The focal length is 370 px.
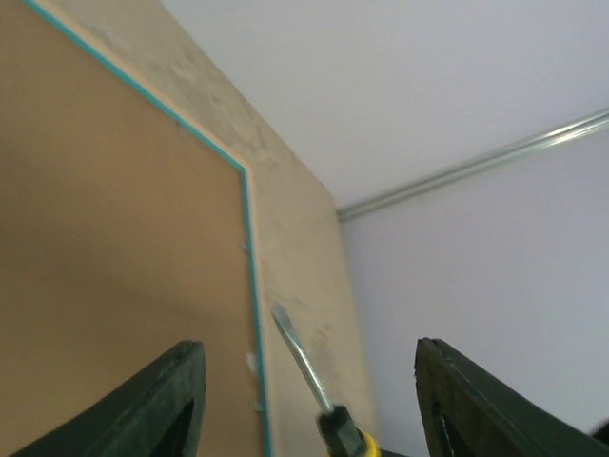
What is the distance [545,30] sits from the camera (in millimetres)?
579

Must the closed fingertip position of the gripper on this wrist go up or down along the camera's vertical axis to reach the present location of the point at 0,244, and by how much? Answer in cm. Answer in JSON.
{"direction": "up", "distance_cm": 2.6}

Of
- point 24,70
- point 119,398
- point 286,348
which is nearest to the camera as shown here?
point 119,398

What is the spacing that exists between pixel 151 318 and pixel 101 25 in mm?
295

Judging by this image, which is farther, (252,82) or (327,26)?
(252,82)

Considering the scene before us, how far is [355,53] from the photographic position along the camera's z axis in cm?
58.5

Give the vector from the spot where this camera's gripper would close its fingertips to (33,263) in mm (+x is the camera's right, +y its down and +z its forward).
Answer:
(-166, -13, 128)

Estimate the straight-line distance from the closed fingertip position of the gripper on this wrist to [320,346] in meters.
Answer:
0.505

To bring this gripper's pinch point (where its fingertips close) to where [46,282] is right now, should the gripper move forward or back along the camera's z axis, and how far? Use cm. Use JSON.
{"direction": "forward", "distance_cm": 13.1}

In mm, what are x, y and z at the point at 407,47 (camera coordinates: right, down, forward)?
(161, -289, 584)

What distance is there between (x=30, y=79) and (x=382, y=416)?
0.765 m

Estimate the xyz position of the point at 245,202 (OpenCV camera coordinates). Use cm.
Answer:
(-8.0, -3.6, 49.6)

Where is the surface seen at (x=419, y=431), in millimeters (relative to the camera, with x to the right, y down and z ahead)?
(217, 386, 704)

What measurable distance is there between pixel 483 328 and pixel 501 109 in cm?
43.0

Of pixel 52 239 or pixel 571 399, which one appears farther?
pixel 571 399

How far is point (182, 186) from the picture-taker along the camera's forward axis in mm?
383

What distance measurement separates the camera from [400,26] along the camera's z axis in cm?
55.2

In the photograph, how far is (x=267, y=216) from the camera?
0.560 m

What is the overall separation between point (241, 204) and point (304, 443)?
0.307 metres

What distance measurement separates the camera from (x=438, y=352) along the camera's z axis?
0.084m

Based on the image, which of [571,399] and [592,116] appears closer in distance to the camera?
[571,399]

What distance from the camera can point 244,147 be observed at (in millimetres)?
569

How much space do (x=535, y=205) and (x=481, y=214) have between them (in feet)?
0.338

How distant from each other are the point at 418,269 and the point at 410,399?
0.269 m

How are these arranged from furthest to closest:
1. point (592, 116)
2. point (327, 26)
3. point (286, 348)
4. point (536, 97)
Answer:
1. point (592, 116)
2. point (536, 97)
3. point (327, 26)
4. point (286, 348)

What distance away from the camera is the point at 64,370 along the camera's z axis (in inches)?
8.68

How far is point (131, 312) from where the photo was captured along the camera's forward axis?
27.6 cm
